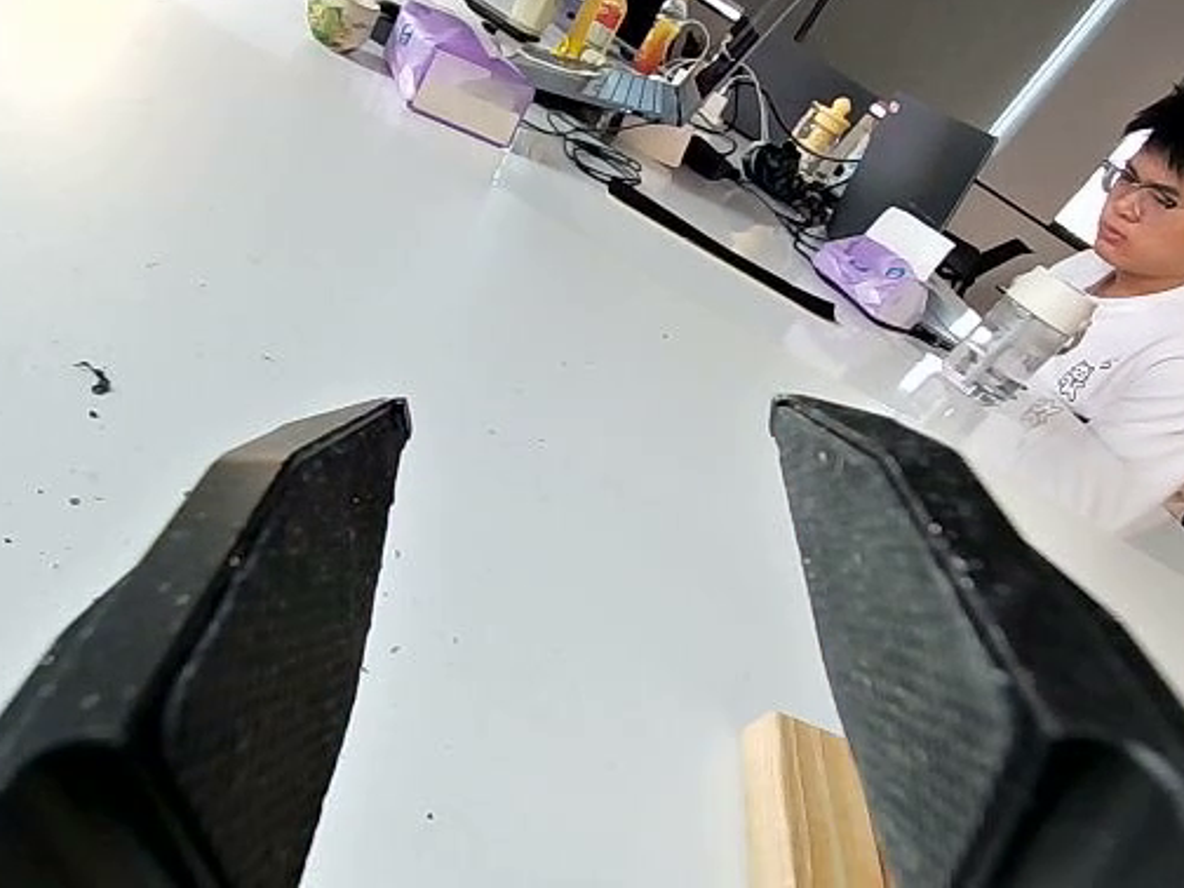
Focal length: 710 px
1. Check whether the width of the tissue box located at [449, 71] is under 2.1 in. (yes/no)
No
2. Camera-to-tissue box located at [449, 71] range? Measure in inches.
22.4
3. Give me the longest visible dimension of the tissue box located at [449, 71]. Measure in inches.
5.1
